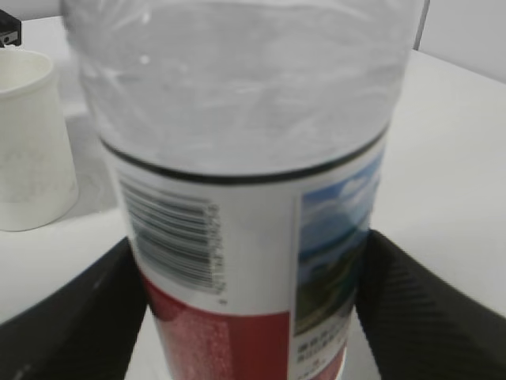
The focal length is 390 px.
Q: Operator question: is the cup @ (28, 142) to the gripper's left in this view?
A: yes
Q: Quick check: fingertips to the cup @ (28, 142), along the approach axis, how far (cm)? Round it.
A: 10
